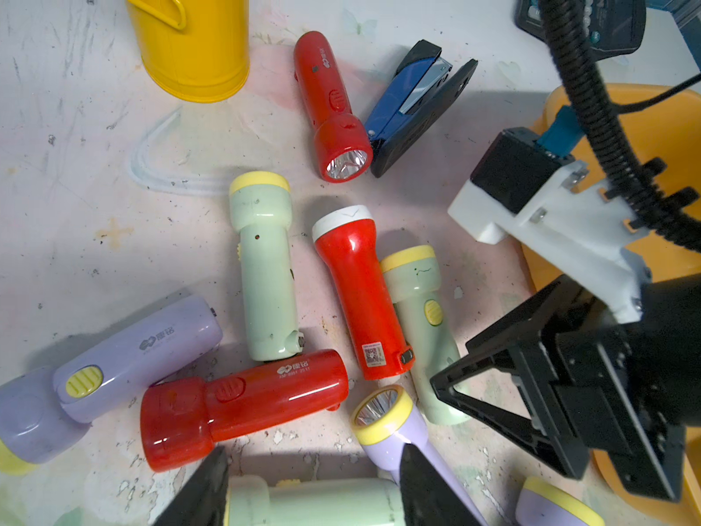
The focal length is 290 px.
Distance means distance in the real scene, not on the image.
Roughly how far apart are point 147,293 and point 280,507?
15.8 cm

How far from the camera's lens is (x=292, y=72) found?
29.3 centimetres

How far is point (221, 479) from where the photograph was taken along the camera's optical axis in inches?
2.98

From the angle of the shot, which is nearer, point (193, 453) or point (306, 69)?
point (193, 453)

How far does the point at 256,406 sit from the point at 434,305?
0.139 meters

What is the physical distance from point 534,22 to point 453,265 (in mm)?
337

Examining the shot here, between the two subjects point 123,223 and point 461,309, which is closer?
point 123,223

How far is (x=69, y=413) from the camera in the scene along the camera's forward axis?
13.4cm

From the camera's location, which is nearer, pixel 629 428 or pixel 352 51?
pixel 629 428

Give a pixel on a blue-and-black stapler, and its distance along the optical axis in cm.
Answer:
(417, 104), 30.4 cm

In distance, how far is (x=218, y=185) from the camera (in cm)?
23.5

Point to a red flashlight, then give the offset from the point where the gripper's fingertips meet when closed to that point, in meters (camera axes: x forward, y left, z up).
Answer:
(331, 104), offset (0.159, 0.006, 0.177)

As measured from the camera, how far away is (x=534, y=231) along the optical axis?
152mm

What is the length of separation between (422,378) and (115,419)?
21.0cm

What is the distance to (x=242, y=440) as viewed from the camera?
18.9 cm

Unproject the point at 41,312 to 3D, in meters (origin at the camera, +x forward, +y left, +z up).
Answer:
(0.169, 0.205, -0.030)

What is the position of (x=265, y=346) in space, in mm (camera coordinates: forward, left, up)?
(182, 55, -51)

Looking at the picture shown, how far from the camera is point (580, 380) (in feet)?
0.425

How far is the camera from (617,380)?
0.119m
